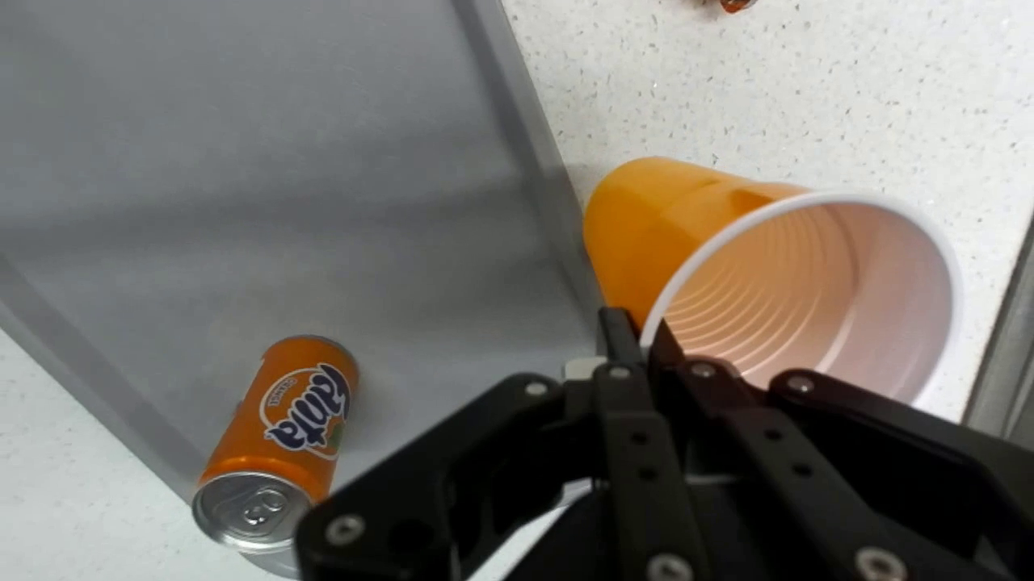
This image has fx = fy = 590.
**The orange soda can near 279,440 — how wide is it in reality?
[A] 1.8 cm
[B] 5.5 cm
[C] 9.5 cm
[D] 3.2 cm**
[B]

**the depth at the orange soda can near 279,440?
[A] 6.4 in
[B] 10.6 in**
[B]

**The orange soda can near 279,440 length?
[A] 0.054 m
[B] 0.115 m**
[B]

